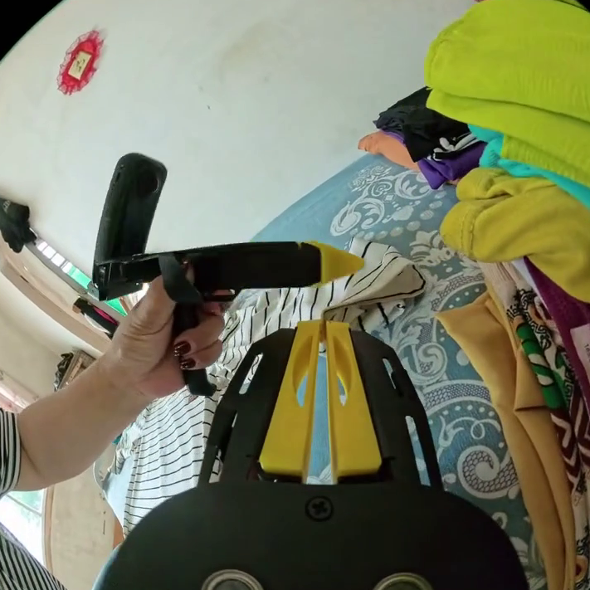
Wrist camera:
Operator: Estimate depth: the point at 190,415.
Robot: Approximately 43.7 cm.
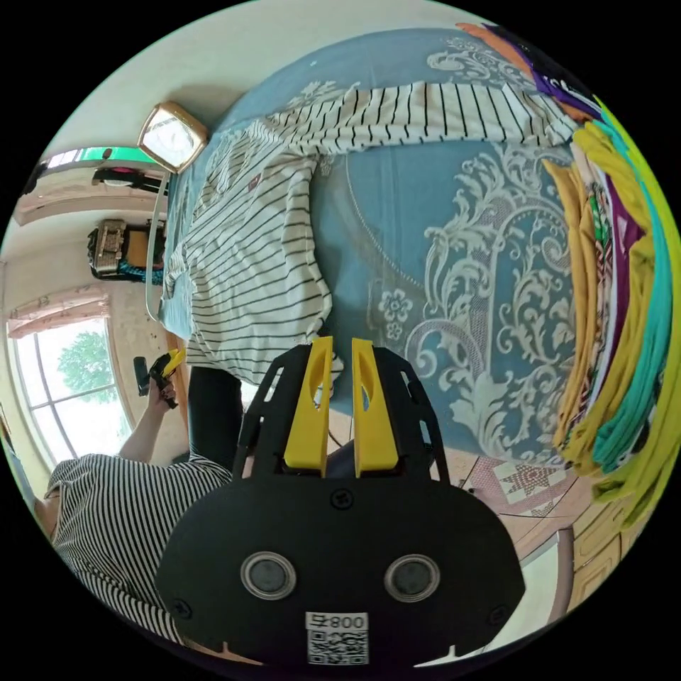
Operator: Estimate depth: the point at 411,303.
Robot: Approximately 23.6 cm.
